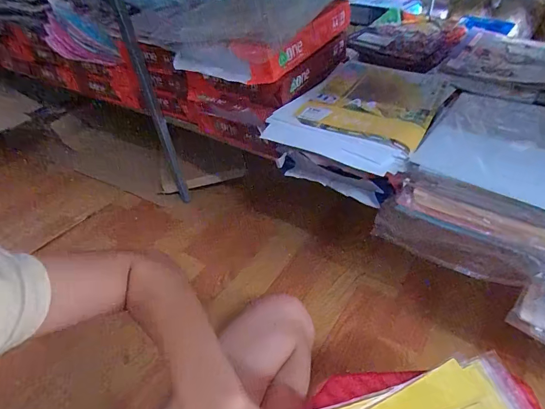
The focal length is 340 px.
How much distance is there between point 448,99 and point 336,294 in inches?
17.64

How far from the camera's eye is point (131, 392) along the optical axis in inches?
25.06

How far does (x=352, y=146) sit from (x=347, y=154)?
0.016 m

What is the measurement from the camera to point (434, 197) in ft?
1.533

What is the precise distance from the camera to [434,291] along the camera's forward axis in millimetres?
677

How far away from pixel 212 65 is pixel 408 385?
1.868 feet

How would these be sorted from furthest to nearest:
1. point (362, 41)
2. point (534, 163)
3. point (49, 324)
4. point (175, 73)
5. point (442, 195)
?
point (362, 41), point (175, 73), point (534, 163), point (442, 195), point (49, 324)

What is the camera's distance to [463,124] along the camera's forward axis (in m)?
0.564

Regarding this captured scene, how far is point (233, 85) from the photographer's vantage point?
59.7 centimetres

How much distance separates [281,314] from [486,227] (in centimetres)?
33.7

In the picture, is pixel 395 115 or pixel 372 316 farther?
pixel 372 316

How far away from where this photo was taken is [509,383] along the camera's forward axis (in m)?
0.338

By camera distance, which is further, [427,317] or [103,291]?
[427,317]

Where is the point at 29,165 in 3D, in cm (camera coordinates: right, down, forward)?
(-67.9, -10.9, 100.9)

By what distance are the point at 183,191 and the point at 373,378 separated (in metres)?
0.736

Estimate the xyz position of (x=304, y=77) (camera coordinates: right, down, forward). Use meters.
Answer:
(0.060, -0.229, 0.621)

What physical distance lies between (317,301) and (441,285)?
25.6 cm

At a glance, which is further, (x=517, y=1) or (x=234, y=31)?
(x=517, y=1)

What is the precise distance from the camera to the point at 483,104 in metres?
0.608

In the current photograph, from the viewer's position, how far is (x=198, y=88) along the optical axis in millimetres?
648

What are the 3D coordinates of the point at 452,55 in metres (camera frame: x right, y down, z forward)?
(0.394, -0.324, 0.729)

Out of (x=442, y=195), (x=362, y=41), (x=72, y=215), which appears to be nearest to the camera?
(x=442, y=195)

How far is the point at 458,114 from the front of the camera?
1.903ft
